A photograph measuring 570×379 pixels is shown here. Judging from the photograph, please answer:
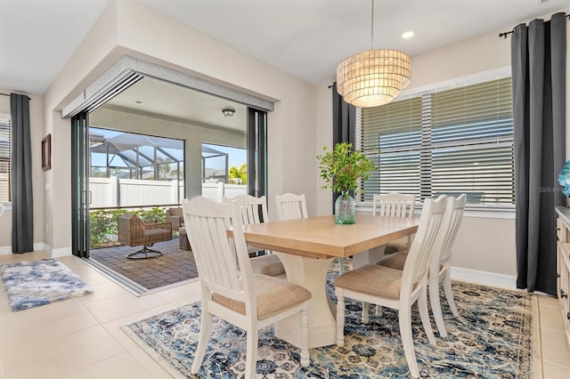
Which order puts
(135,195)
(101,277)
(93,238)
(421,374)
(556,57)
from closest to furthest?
(421,374) < (556,57) < (101,277) < (93,238) < (135,195)

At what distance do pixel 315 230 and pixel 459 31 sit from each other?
2.88 meters

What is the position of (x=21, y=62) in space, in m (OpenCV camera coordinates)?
(-3.45, -1.66, 3.93)

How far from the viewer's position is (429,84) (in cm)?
370

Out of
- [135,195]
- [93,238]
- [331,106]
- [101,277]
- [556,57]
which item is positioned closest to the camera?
[556,57]

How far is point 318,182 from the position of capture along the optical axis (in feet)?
15.6

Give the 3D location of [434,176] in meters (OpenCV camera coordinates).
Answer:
(1.85, -0.16, 3.72)

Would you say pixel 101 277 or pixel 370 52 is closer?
pixel 370 52

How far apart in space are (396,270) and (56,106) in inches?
198

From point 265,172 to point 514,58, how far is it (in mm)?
3129

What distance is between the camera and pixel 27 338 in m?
2.07

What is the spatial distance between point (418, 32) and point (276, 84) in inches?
71.3

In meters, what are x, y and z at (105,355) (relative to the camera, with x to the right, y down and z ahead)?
(-1.11, 1.03, 1.85)

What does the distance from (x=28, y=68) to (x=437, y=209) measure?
17.3ft

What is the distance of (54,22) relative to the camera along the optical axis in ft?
9.95

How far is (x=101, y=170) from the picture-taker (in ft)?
21.6

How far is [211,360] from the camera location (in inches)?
69.9

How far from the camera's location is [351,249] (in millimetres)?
1484

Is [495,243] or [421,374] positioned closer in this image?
[421,374]

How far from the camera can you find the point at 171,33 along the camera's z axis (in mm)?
2910

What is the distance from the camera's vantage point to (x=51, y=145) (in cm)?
461

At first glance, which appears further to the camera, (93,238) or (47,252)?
(93,238)

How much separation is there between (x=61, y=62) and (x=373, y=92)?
160 inches
